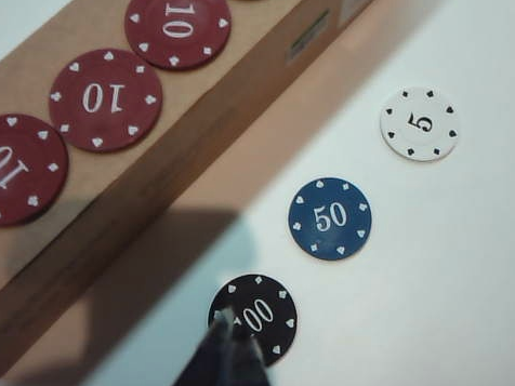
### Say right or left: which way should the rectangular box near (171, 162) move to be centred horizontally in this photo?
right

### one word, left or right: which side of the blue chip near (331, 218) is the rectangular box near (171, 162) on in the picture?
left

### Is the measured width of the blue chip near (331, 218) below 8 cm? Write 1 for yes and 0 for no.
1

